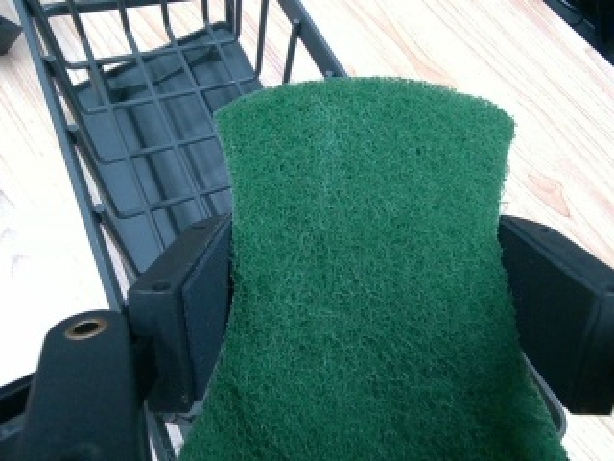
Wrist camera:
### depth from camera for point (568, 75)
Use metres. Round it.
Depth: 0.34 metres.

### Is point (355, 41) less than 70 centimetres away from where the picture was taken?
yes

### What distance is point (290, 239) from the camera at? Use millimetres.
90 millimetres from the camera.

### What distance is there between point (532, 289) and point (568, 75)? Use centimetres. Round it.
Straight line: 34 centimetres.

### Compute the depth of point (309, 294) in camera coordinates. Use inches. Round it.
Maybe 3 inches.

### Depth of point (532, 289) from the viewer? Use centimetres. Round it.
Roughly 8 centimetres.

